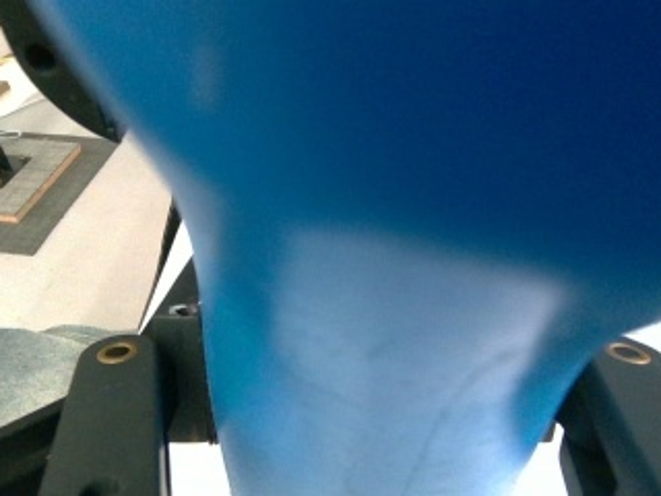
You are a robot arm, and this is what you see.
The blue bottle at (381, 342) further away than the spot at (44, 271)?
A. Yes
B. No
B
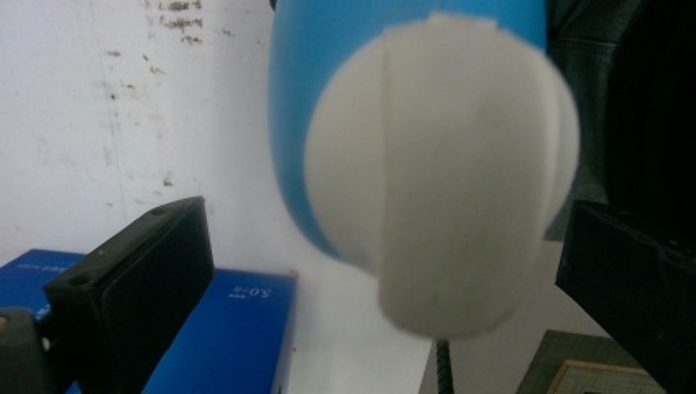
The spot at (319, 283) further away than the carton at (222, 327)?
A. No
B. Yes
B
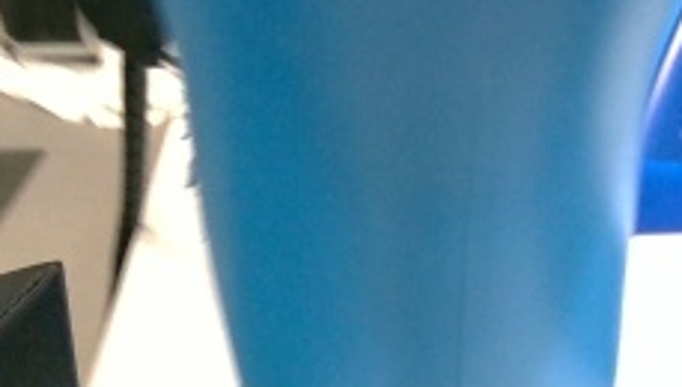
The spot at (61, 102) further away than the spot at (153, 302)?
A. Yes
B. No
A
